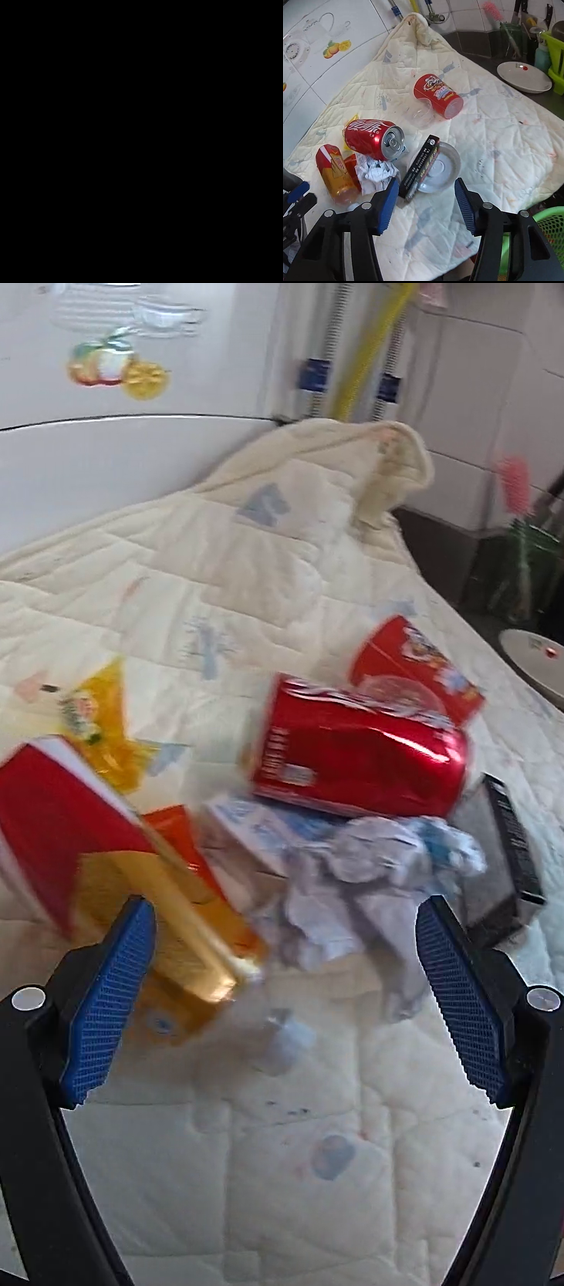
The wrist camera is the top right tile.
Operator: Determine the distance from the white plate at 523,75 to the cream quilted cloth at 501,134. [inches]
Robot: The distance is about 10.8 in.
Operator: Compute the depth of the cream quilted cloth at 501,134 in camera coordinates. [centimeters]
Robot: Estimated at 22.6 cm.
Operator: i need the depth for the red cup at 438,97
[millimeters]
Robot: Around 262 mm.
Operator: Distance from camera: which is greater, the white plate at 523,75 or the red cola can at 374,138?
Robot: the white plate
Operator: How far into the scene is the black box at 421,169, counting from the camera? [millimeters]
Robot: It's roughly 181 mm from the lens.
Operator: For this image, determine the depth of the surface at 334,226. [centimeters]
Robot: 5.2 cm or so.
